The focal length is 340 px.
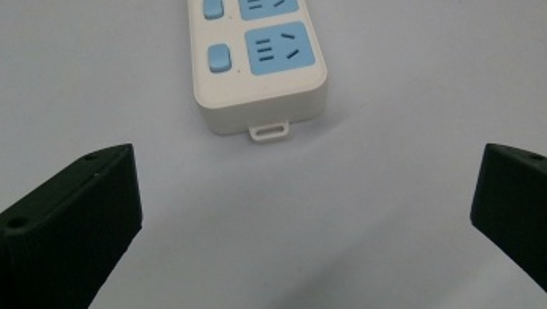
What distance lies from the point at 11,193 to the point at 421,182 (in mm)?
224

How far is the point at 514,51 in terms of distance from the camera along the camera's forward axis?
20.5cm

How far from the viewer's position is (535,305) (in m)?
0.143

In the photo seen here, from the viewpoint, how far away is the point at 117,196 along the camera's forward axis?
0.269ft

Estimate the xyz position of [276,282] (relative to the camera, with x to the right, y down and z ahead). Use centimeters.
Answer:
(0.2, 5.9, 15.8)

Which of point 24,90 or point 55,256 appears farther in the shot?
point 24,90

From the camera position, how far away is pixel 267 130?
0.192 metres

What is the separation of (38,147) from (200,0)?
0.133 m

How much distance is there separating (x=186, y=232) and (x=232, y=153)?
0.048 meters

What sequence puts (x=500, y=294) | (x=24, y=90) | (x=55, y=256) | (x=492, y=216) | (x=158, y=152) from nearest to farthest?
(x=55, y=256)
(x=492, y=216)
(x=500, y=294)
(x=158, y=152)
(x=24, y=90)

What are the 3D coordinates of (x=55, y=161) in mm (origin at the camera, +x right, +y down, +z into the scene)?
(-127, 4, 201)

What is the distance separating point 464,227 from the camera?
0.526 ft

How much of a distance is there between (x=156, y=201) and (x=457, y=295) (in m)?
0.151

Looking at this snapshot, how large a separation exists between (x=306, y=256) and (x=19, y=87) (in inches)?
8.69

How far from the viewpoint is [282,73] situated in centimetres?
17.7

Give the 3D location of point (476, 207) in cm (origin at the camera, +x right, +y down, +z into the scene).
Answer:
(5.5, 1.4, 9.0)

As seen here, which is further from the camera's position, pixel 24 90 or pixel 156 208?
pixel 24 90

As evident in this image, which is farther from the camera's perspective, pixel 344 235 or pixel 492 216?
pixel 344 235

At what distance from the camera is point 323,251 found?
0.531 feet

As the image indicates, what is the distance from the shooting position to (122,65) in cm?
23.2

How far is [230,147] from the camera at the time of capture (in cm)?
19.4

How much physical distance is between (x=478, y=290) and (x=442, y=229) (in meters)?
0.029

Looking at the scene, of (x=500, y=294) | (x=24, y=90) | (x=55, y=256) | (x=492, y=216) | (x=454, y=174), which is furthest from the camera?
(x=24, y=90)
